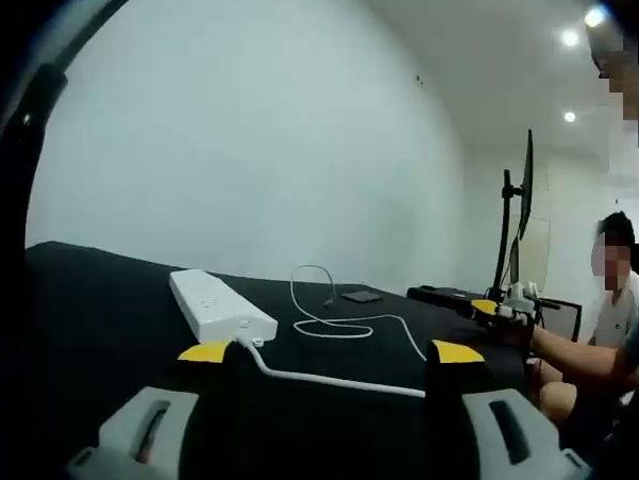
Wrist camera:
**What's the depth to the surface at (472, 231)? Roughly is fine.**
203 centimetres.

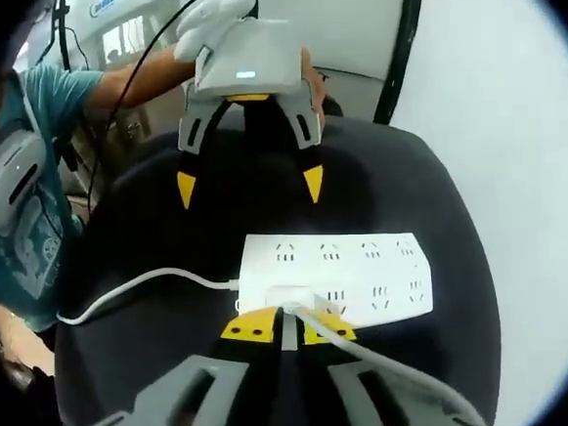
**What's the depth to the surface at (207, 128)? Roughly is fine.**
17 centimetres.

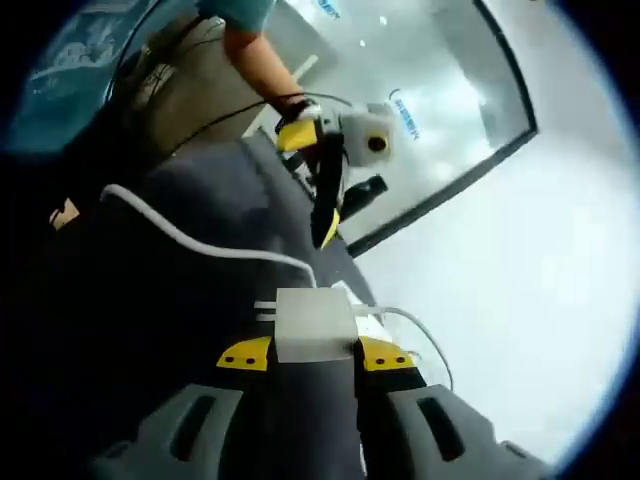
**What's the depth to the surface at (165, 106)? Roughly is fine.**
63 centimetres.

